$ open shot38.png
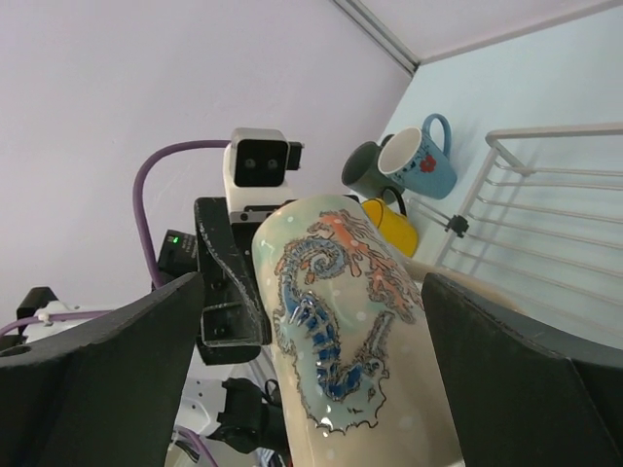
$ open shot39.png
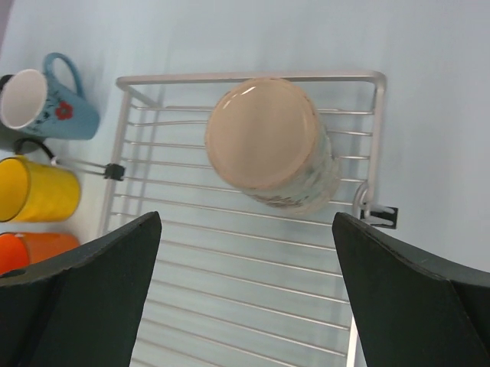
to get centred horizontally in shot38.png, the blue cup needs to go left.
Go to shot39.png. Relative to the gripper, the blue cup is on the left.
